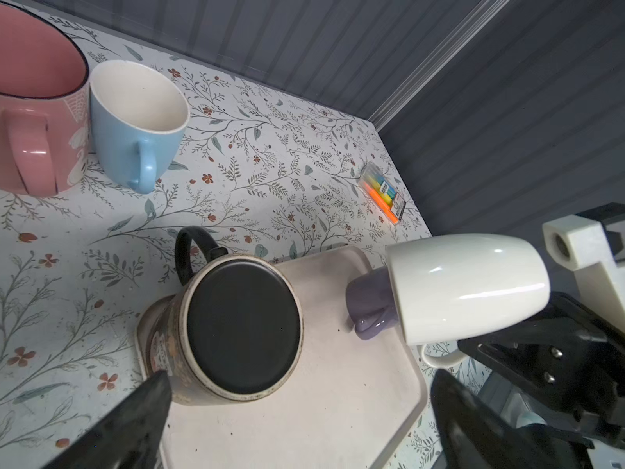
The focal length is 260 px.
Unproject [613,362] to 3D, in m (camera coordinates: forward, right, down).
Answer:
(0.197, 0.213, 0.085)

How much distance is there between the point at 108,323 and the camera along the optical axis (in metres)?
0.234

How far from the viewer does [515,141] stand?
641mm

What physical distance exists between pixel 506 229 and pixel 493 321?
0.579 metres

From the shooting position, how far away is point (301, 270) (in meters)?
0.402

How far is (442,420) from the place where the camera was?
0.090 metres

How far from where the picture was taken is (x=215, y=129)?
1.392ft

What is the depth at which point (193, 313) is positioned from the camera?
0.575ft

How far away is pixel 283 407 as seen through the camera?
297 millimetres

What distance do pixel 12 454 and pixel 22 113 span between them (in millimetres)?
218

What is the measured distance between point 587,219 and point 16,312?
0.438 meters

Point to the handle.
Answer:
[439,359]

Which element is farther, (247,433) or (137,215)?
(137,215)

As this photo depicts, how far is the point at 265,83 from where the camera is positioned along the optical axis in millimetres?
608

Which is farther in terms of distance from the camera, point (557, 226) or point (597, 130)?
point (597, 130)

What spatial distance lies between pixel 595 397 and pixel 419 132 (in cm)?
72.9

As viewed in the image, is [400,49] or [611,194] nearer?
[611,194]

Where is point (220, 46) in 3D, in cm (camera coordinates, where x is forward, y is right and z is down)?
(49.9, -17.9, -33.8)
